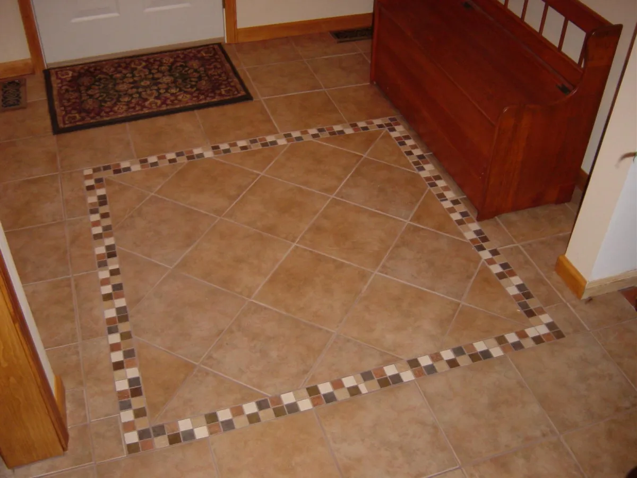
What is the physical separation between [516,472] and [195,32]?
3078mm

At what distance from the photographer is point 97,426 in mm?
2178

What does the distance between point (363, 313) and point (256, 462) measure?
0.70 metres

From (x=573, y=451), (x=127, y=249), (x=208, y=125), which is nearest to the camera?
(x=573, y=451)

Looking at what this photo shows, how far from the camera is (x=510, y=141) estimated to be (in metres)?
2.70

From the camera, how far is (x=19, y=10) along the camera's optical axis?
3.58 m

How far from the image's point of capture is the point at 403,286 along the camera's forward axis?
2.66 m

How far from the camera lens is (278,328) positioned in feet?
8.18

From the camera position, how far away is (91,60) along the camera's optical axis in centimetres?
393

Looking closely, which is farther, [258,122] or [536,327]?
[258,122]

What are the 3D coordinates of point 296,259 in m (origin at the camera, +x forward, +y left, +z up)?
(2.75, 0.09, -0.08)

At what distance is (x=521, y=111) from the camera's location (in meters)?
2.62

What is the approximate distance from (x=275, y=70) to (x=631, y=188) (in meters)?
2.20

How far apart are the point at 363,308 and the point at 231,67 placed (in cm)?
196

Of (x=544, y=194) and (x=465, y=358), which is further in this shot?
(x=544, y=194)

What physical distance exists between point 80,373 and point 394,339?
109 centimetres

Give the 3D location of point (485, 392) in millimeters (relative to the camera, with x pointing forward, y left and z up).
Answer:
(2295, -560, -514)

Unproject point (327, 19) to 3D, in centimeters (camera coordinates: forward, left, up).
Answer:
(425, -6, 136)

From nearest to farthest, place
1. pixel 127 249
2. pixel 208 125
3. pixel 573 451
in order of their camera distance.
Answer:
pixel 573 451, pixel 127 249, pixel 208 125

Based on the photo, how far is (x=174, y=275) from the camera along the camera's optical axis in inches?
105

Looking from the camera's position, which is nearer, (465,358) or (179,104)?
(465,358)

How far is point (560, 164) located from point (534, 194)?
162 millimetres

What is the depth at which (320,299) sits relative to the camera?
102 inches
